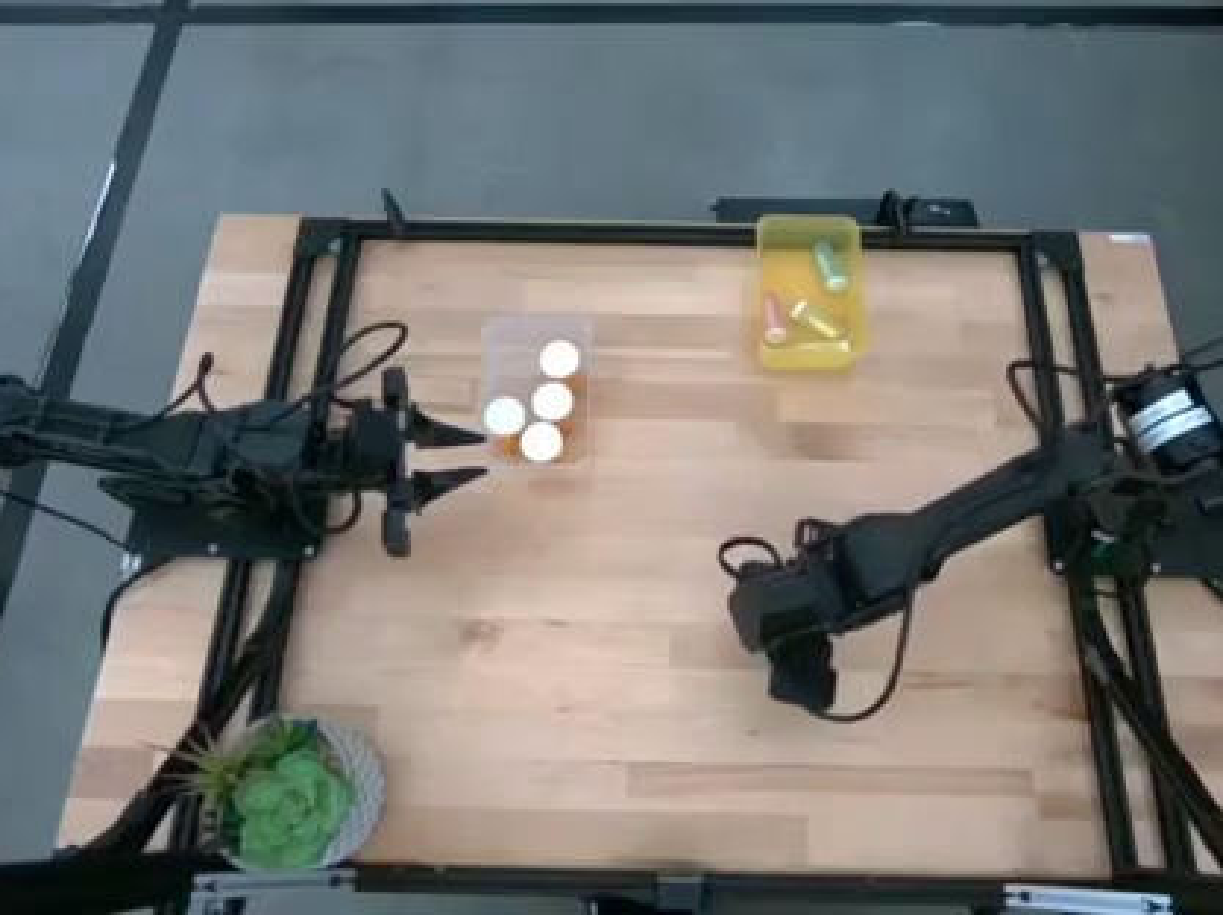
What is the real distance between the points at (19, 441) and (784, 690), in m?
0.743
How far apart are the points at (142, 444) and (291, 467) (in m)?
0.157
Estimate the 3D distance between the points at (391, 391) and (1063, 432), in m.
0.598
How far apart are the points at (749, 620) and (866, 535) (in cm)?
13.0
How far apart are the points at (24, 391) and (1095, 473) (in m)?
0.918
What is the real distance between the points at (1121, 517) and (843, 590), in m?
0.296
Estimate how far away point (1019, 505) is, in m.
0.693
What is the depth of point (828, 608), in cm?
78.6
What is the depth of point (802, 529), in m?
0.956
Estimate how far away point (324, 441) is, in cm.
87.9
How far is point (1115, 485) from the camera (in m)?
0.679
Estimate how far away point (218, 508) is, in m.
0.928
